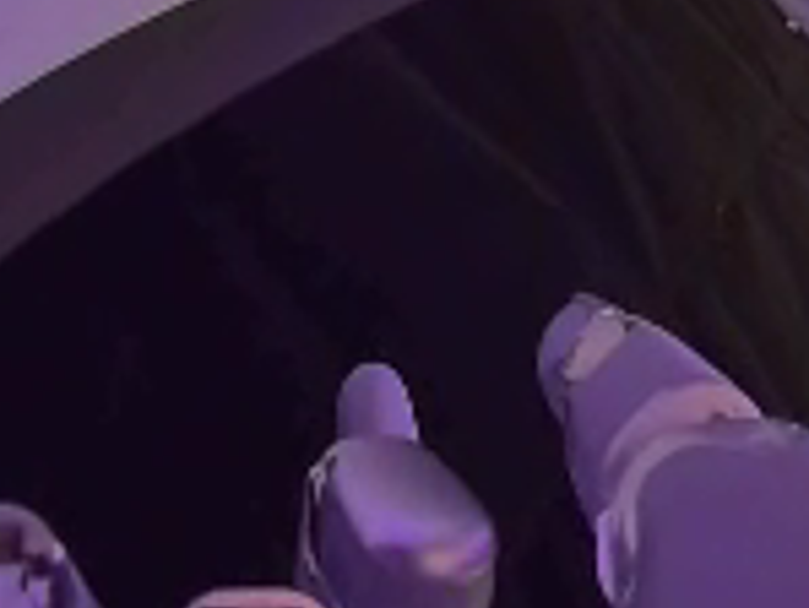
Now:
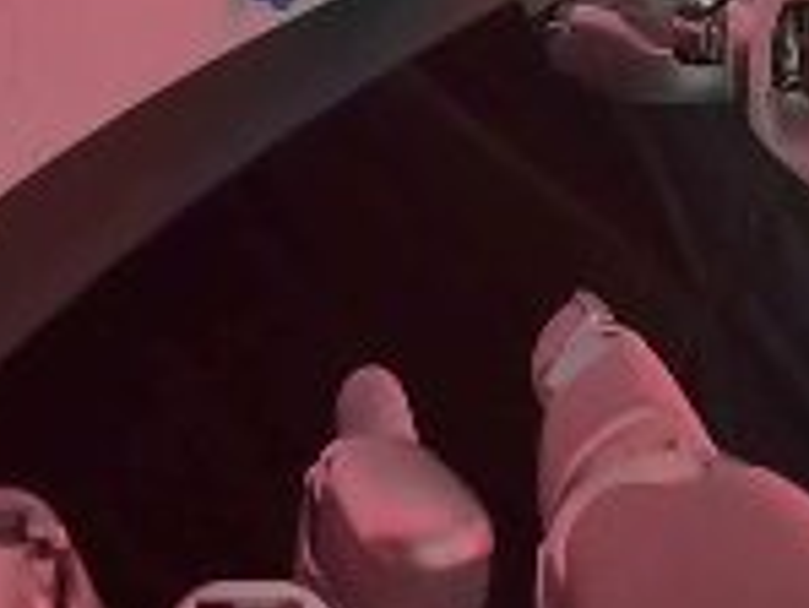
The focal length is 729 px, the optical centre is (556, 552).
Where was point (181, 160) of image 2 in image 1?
[116, 121]
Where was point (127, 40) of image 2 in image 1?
out of view
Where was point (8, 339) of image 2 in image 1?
out of view
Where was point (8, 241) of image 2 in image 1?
out of view
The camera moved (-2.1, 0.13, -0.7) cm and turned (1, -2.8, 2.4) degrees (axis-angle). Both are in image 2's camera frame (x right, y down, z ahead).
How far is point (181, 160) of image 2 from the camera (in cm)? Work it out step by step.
Same point in image 1: (116, 121)
Lens distortion: too large to triangulate
Estimated depth ≈ 31.7 cm
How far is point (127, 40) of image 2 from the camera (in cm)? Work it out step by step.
Same point in image 1: out of view, so can't triangulate
Estimated depth ≈ 21.5 cm
